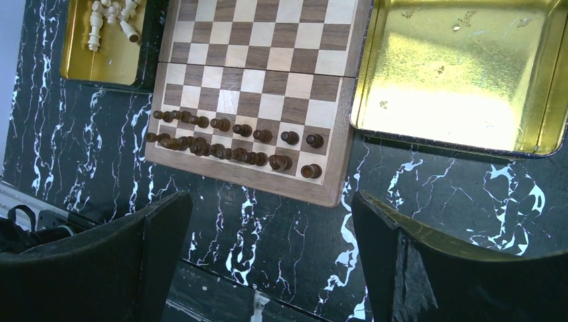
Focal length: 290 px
Input: How far is the spot at [147, 70] away from the spot at [508, 95] (cm)?
Output: 43.4cm
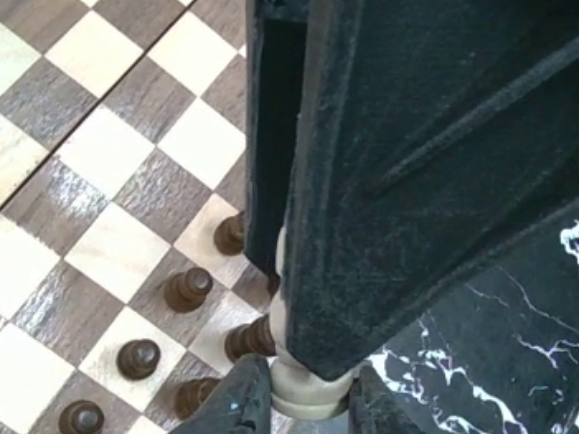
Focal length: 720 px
Input: How far is the spot at [302, 426] away from the spot at [383, 141] (cm)?
Output: 23.8cm
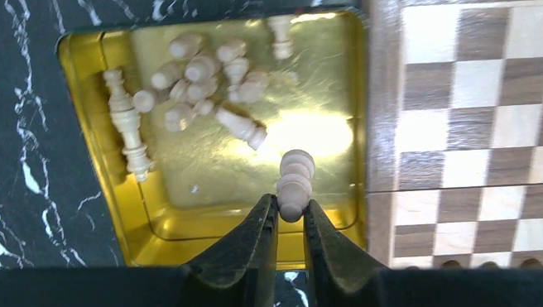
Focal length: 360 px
Input: How far is the spot at [196, 14] away from the spot at [209, 5] (cm)?
Output: 1.1cm
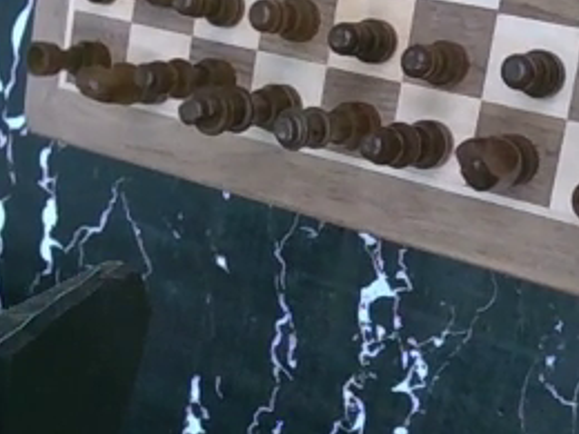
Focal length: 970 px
Input: How far is the spot at [99, 426] away from the spot at [85, 368] (cm)?
Output: 1.0cm
